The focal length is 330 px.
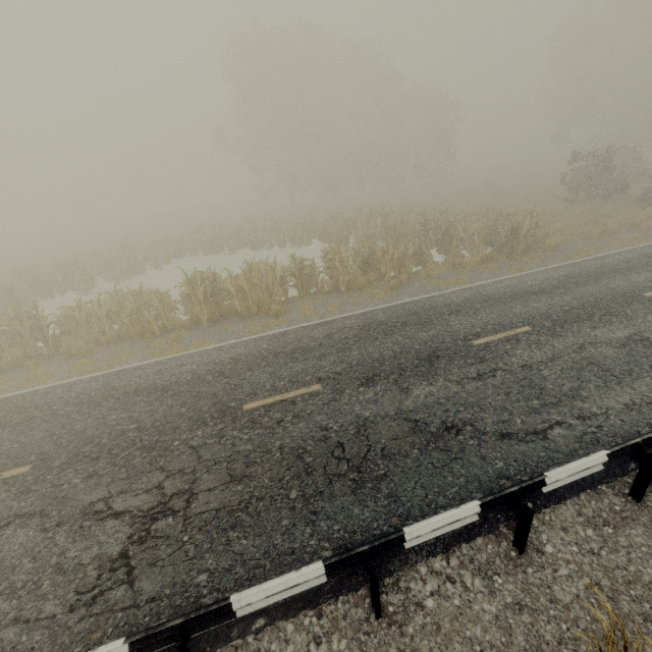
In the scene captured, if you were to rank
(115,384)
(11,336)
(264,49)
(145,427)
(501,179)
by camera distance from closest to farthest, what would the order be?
(145,427), (115,384), (11,336), (264,49), (501,179)

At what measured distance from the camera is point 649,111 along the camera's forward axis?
34.6m

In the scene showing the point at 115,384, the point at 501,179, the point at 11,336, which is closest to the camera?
the point at 115,384

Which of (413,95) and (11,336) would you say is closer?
(11,336)

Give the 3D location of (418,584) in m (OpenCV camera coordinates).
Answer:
(1.15, 3.22, 4.07)

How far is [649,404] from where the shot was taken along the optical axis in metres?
5.98

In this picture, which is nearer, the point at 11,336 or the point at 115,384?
the point at 115,384

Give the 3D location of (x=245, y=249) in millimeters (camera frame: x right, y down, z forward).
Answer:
(-6467, -6142, 26031)

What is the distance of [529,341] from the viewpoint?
8.12m

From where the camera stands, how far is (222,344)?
1020 centimetres

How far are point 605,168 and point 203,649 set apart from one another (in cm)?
2987

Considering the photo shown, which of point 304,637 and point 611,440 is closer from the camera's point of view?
point 304,637

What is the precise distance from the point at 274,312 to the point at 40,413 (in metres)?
6.93

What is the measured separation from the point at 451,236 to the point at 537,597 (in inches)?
665

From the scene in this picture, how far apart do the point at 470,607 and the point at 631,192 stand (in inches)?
1267

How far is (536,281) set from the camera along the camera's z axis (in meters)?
11.6

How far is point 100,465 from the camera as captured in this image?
612 centimetres

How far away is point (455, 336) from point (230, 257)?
2008 cm

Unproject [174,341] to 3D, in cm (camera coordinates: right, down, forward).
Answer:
(-514, 54, 1109)

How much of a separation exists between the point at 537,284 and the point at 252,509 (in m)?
11.4

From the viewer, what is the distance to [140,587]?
425 centimetres
